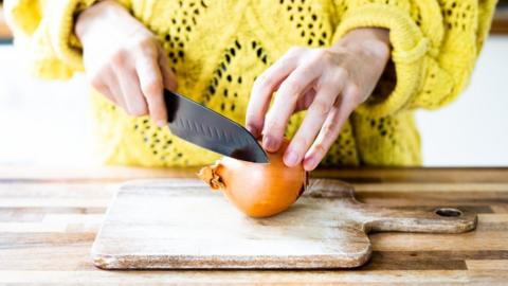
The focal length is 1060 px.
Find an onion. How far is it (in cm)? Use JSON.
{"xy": [257, 183], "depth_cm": 102.2}
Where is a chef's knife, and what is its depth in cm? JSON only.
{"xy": [211, 129], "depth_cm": 102.3}
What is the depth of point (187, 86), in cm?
116.4
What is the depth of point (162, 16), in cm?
113.4
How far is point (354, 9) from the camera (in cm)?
112.1
